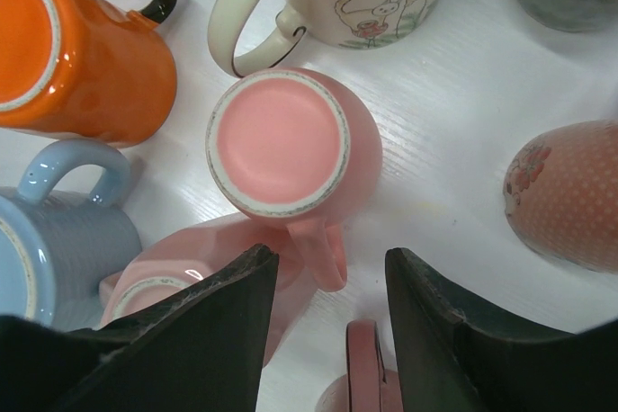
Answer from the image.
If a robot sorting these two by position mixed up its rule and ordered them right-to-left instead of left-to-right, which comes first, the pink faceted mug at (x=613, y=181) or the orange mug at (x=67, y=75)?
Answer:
the pink faceted mug
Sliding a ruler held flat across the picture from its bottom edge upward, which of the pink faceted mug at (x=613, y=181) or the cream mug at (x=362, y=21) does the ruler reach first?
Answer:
the pink faceted mug
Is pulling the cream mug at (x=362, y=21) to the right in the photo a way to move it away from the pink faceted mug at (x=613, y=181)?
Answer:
no
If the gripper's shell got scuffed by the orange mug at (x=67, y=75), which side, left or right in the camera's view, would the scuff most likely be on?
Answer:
left
